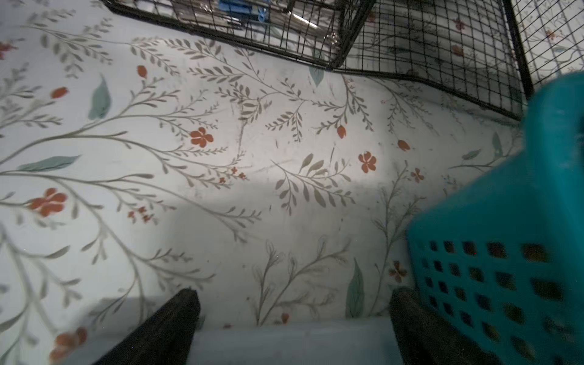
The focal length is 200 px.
Move the jaws to point at the teal basket at (x=505, y=221): how far each way in cm?

7.9 cm right and 4.2 cm up in the end effector's frame.

